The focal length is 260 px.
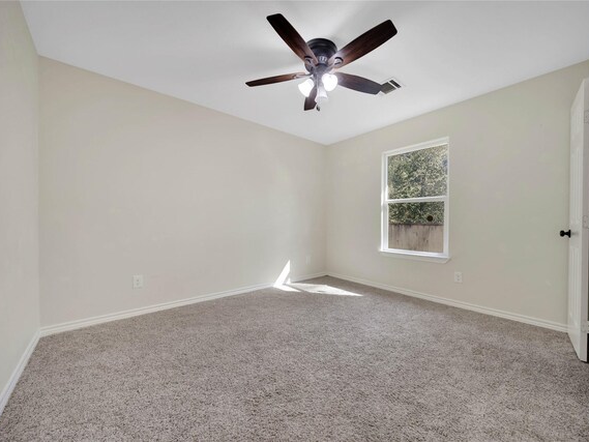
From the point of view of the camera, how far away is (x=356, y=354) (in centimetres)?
190

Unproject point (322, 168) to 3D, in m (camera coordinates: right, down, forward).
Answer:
(0.50, -0.91, 4.55)

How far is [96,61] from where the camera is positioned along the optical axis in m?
2.34

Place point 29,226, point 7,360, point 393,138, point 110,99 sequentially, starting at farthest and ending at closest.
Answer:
point 393,138 > point 110,99 > point 29,226 > point 7,360

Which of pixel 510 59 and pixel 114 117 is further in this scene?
pixel 114 117

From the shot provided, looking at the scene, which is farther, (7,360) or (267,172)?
(267,172)

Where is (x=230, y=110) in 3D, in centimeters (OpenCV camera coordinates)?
(-77, -136, 329)

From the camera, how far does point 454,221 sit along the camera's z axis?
9.63ft

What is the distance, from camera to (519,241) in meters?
2.45

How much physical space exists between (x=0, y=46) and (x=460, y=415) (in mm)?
3118

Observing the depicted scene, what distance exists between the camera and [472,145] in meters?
2.79

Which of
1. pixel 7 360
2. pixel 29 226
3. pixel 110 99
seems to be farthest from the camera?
pixel 110 99

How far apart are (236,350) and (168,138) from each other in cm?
230

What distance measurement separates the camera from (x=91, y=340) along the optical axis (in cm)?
220

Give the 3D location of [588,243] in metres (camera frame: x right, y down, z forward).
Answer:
(2.01, 0.15, 1.72)

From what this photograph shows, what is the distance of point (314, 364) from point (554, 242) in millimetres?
2365

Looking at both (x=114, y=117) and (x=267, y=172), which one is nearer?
(x=114, y=117)

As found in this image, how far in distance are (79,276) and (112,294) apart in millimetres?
318

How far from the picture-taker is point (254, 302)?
3130mm

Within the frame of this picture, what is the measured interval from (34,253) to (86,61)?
1647 millimetres

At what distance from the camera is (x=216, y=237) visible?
3.33 meters

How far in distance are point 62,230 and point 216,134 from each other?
1.82 meters

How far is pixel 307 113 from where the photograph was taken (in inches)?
129
